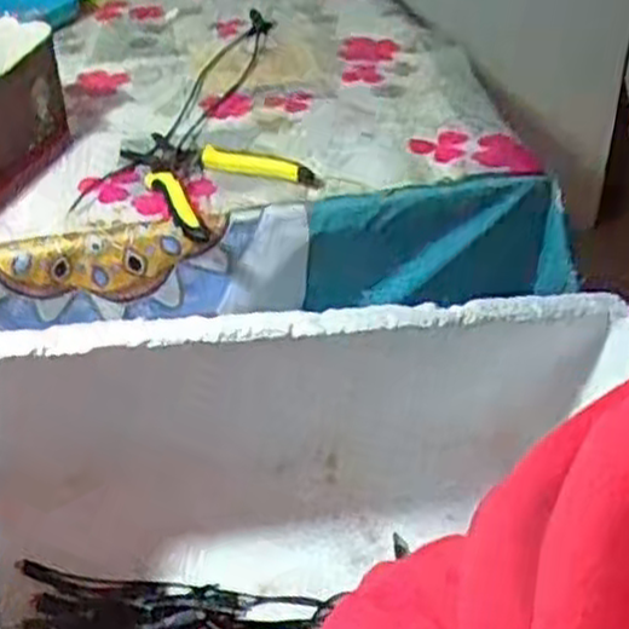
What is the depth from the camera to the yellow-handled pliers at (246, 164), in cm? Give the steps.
Edges: (120, 150), (320, 186)
Real size parallel to the image plane ≈ 16.6 cm
Size in pixels = sqrt((320 - 120)^2 + (186 - 150)^2) = 203 px
Focal length ≈ 940 px
Distance from the camera = focal length * real size / size in pixels = 940 * 16.6 / 203 = 76.9 cm
